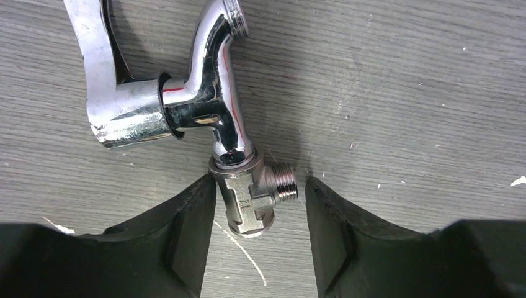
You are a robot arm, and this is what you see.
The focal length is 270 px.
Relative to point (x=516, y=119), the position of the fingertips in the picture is lower.
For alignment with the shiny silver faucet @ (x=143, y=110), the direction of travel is left.
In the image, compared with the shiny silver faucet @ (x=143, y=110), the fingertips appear lower.
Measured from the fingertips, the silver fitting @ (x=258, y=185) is 2.4 cm away.
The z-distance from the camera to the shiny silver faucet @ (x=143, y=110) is 10.1 cm.
